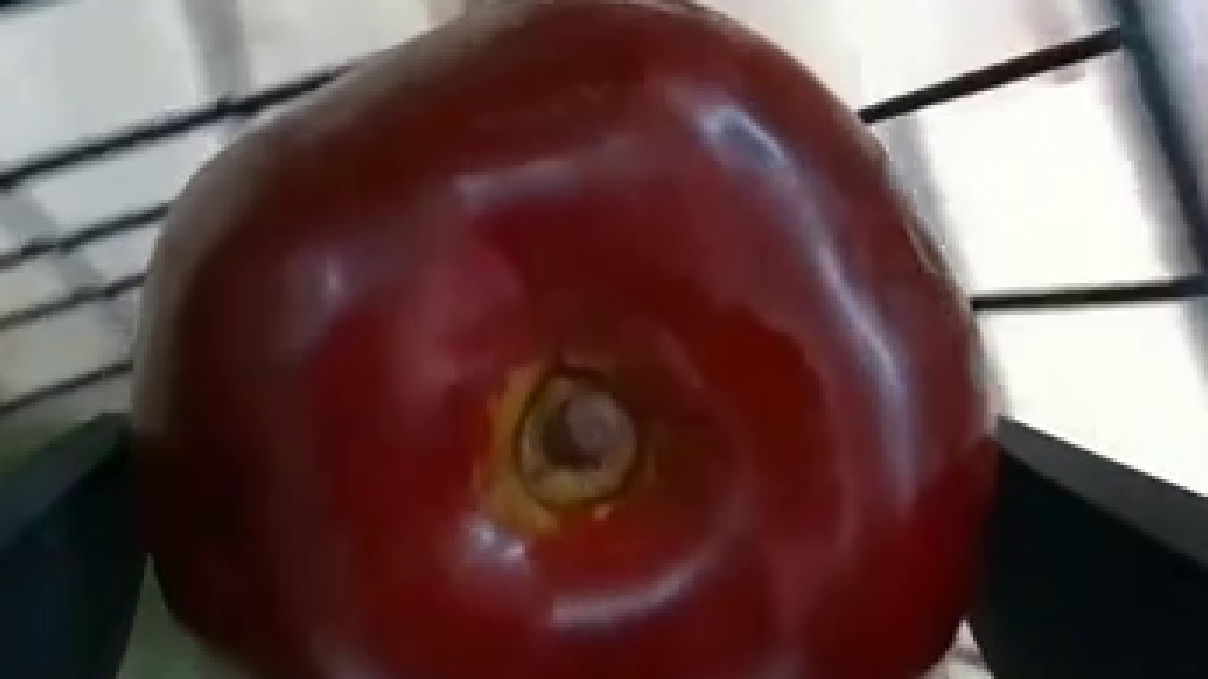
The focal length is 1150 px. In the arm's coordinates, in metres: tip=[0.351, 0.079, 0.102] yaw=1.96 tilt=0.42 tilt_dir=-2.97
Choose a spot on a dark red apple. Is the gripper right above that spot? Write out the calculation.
Dark red apple: at (558, 411)
Spot straight below the gripper: (573, 471)
Gap right in the picture ≈ -0.006 m
Gap up in the picture ≈ 0.007 m
Picture right, in the arm's axes = (cos(yaw), sin(yaw)) = (cos(1.96), sin(1.96)) = (-0.379, 0.925)
Picture up, in the arm's axes = (-sin(yaw), cos(yaw)) = (-0.925, -0.379)
Move = gap right × picture right + gap up × picture up = -0.006 × (-0.379, 0.925) + 0.007 × (-0.925, -0.379) = (-0.004, -0.008) m
Goal = tip + move = (0.351, 0.079) + (-0.004, -0.008) = (0.347, 0.071) m
Distance to move = √((-0.004)² + (-0.008)²) = 0.009 m
Lined up (within 0.02 m)? 0.009 < 0.02, so yes
